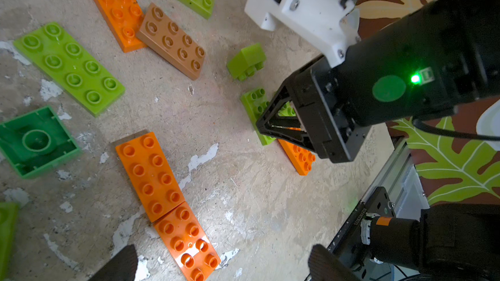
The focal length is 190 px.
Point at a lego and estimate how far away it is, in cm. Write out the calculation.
Pixel: (49, 46)
Endpoints: (55, 81), (85, 49)
Span in the image = √((85 - 55)² + (81 - 49)²) = 44 px
Actual span ≈ 3.1 cm
Depth = focal length × actual span / span in the image = 190 × 3.1 / 44 = 13.4 cm
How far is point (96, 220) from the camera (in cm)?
14.5
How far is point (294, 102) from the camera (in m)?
0.144
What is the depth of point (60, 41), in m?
0.141
